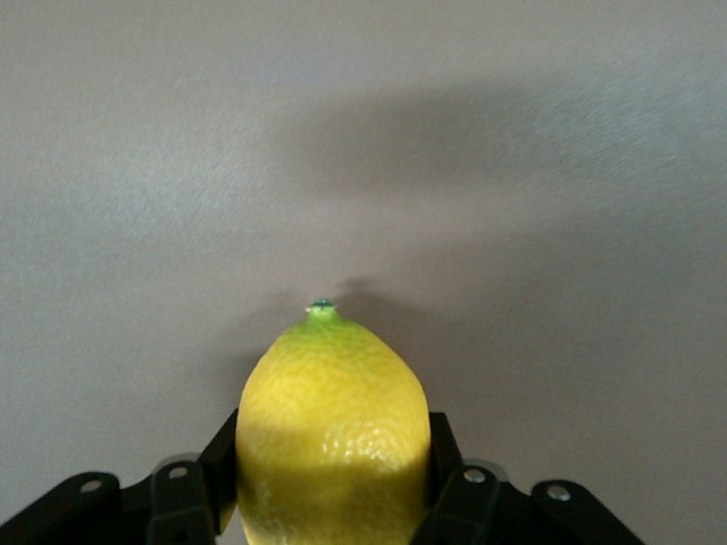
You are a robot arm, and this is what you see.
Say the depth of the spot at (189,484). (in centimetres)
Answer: It's about 11 centimetres away.
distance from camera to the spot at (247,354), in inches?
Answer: I'd say 7 inches.
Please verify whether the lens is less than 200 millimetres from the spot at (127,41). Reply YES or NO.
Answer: YES
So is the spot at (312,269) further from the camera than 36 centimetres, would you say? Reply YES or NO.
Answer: NO
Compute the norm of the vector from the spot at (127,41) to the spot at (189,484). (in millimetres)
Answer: Approximately 137 millimetres.
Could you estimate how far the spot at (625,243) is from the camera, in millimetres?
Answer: 160 millimetres, roughly.
